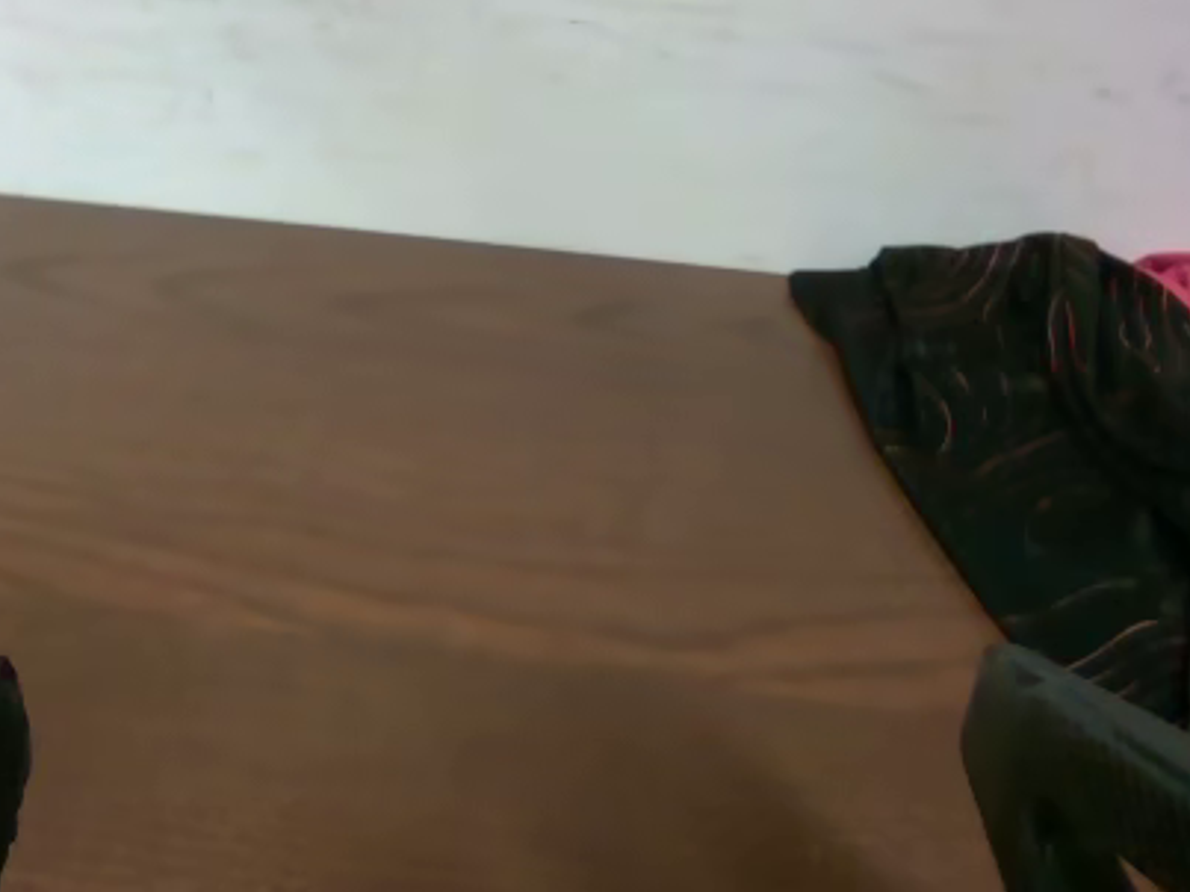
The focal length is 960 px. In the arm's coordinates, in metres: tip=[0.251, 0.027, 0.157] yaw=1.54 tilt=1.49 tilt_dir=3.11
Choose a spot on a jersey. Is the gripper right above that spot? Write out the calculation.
Jersey: pixel (1058, 444)
Spot straight below the gripper: below the picture
Error right in the picture ≈ 0.257 m
Error up in the picture ≈ 0.292 m
Picture right, in the arm's axes = (cos(yaw), sin(yaw)) = (cos(1.54), sin(1.54)) = (0.031, 1.000)
Picture up, in the arm's axes = (-sin(yaw), cos(yaw)) = (-1.000, 0.031)
Move = error right * picture right + error up * picture up = 0.257 * (0.031, 1.000) + 0.292 * (-1.000, 0.031) = (-0.284, 0.266) m
New position = tip + move = (0.251, 0.027) + (-0.284, 0.266) = (-0.033, 0.293) m
Length of the move = sqrt((-0.284)^2 + 0.266^2) = 0.389 m
Lined up (within 0.02 m)? 0.389 >= 0.02, so no
